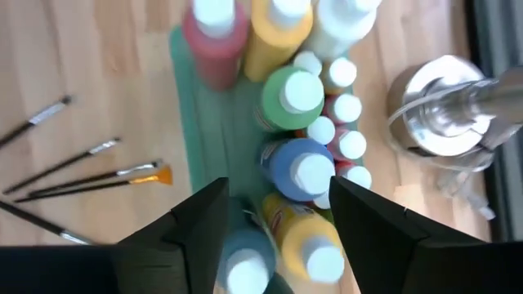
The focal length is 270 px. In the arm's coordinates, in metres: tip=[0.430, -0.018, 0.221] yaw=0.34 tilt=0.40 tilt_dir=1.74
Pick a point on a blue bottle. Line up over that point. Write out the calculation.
Blue bottle: pixel (298, 167)
Going straight down, the gripper lands at: (255, 165)
Offset right in the image ≈ 0.020 m
Offset up in the image ≈ 0.006 m
Image right, in the arm's axes = (cos(yaw), sin(yaw)) = (cos(0.34), sin(0.34)) = (0.943, 0.333)
Image up, in the arm's axes = (-sin(yaw), cos(yaw)) = (-0.333, 0.943)
Move = offset right * image right + offset up * image up = 0.020 * (0.943, 0.333) + 0.006 * (-0.333, 0.943) = (0.017, 0.012) m
Target = tip + move = (0.430, -0.018) + (0.017, 0.012) = (0.447, -0.006) m
Length of the move = sqrt(0.017^2 + 0.012^2) = 0.021 m
Lined up to begin with (within 0.02 m)? 0.021 >= 0.02, so no
